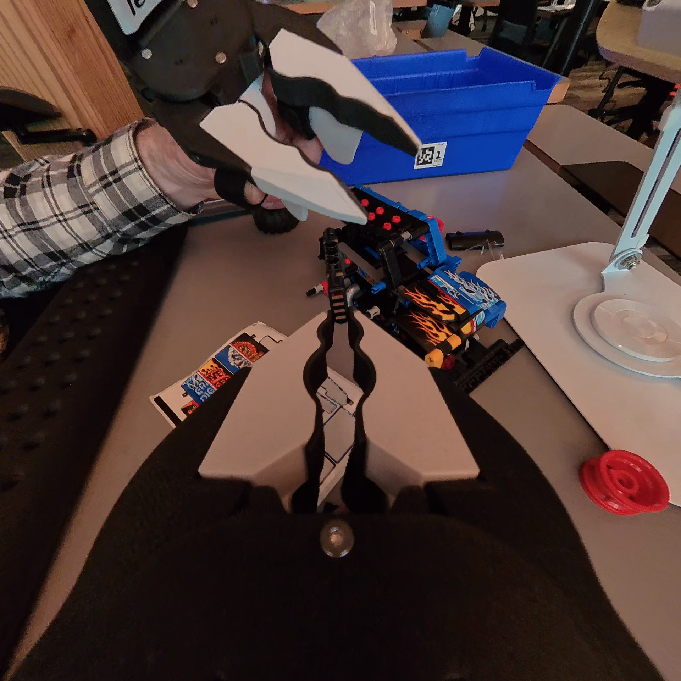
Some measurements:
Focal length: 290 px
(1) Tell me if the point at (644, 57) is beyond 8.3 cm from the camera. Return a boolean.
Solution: True
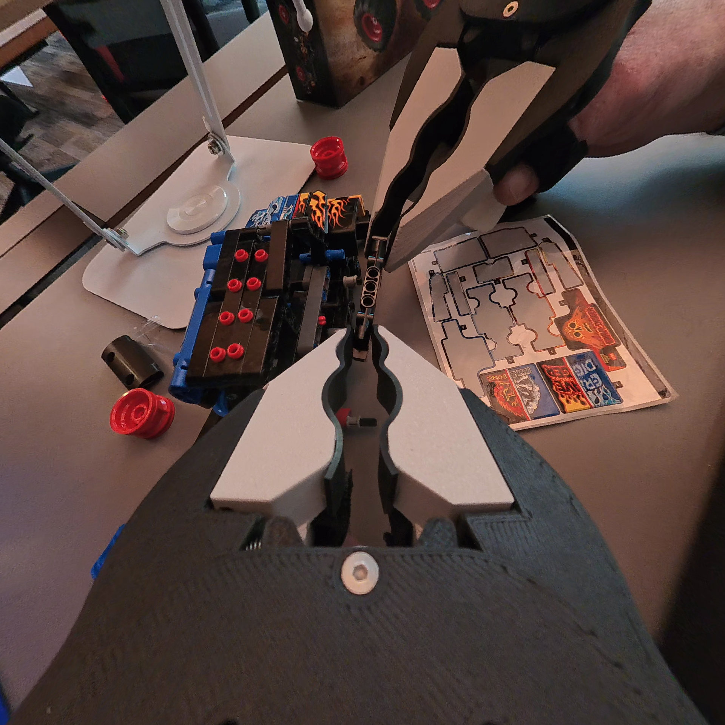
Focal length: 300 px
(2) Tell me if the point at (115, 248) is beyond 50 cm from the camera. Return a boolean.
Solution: False
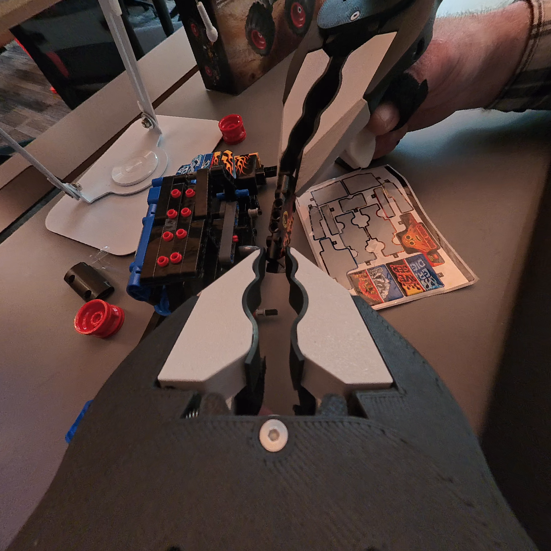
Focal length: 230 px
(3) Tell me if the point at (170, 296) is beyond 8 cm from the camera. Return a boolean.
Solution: True
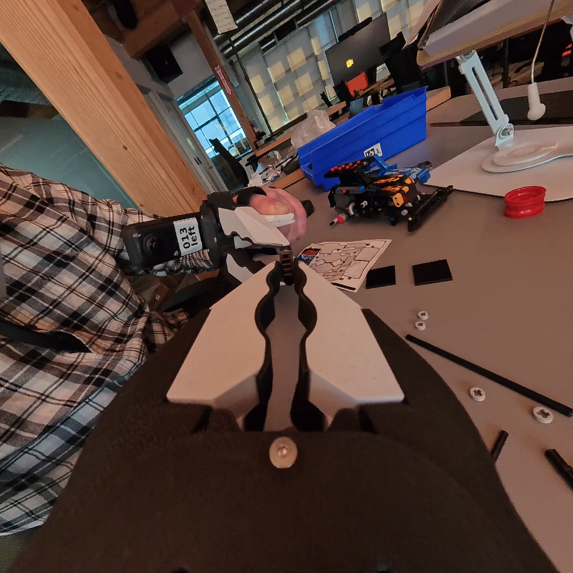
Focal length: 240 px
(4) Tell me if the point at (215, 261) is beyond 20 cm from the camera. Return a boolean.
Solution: True
